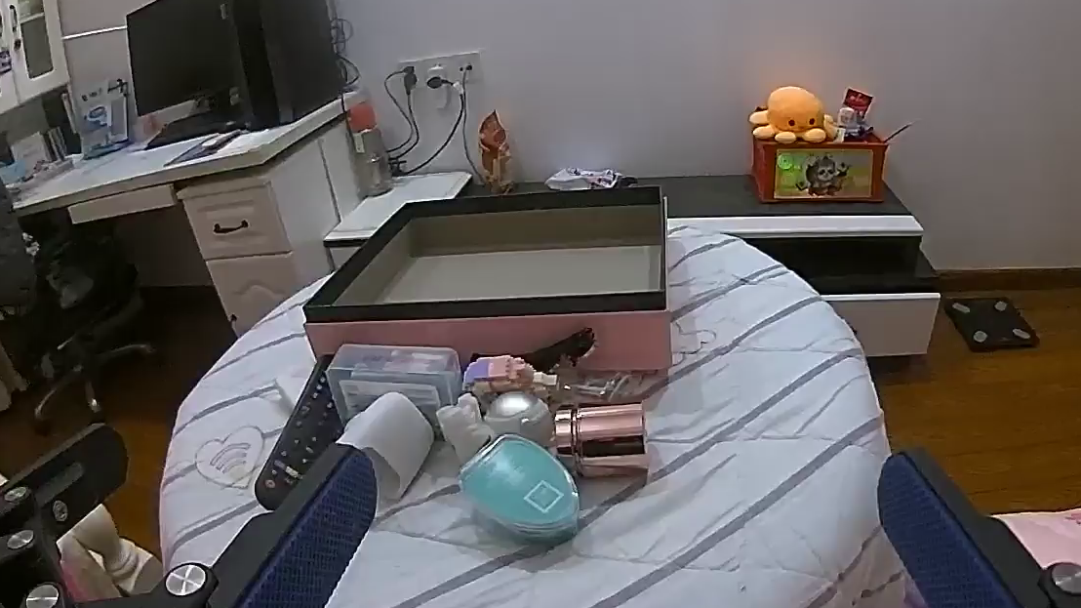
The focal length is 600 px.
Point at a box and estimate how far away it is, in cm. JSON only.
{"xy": [490, 271], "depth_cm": 58.7}
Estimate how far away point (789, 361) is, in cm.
43.7
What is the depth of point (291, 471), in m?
0.33
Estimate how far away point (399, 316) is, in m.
0.42
